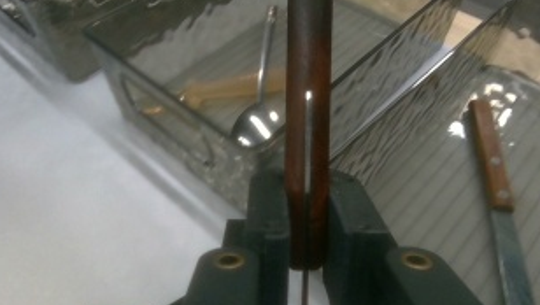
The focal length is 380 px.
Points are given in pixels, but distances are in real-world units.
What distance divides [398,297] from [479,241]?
0.685ft

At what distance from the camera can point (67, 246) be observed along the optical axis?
233 millimetres

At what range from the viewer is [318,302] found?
212 millimetres

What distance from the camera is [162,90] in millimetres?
209

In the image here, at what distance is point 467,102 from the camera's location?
1.021 feet

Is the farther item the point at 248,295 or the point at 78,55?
the point at 78,55

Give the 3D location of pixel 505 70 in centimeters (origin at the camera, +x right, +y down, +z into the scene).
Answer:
(20.4, -7.0, 33.4)

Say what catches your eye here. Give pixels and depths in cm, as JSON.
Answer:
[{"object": "wooden-handled knife", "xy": [309, 95], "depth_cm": 8.8}]

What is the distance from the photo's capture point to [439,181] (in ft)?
0.87

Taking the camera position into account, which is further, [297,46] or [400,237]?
[400,237]

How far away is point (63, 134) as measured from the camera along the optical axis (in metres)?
0.29

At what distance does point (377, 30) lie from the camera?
0.37m

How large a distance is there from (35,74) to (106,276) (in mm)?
209

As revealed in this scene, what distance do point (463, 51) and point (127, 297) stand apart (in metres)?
0.26

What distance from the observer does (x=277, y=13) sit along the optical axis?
383 millimetres

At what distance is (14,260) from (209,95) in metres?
0.17

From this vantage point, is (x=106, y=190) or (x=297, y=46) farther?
(x=106, y=190)

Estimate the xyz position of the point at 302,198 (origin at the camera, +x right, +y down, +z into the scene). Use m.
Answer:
(0.008, 0.011, 0.090)
